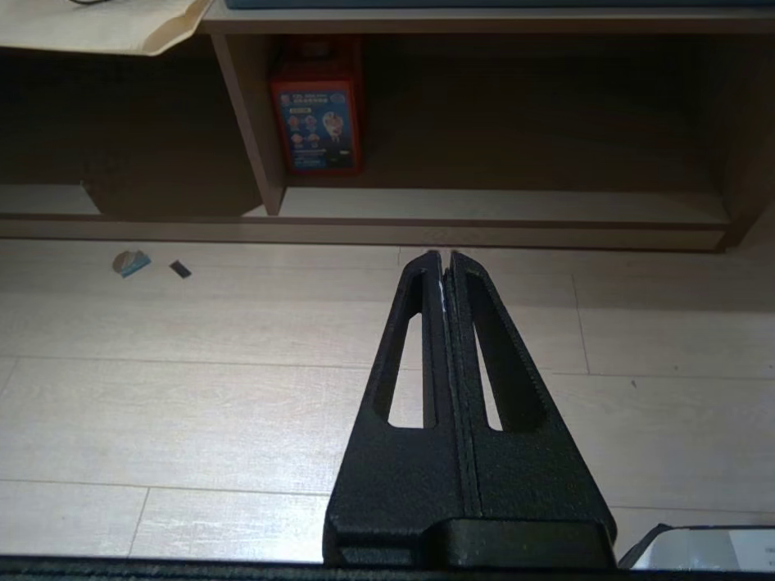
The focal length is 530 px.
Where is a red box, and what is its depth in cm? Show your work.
Location: (316, 78)
Endpoints: (274, 106), (362, 105)
Size in pixels = √((362 − 274)² + (106 − 105)²) = 88 px
Physical size ≈ 14.5 cm
Depth = focal length × physical size ÷ size in pixels = 530 × 14.5 ÷ 88 = 87.3 cm
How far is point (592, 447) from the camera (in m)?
0.761
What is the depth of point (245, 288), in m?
0.935
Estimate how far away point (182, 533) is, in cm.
70.4
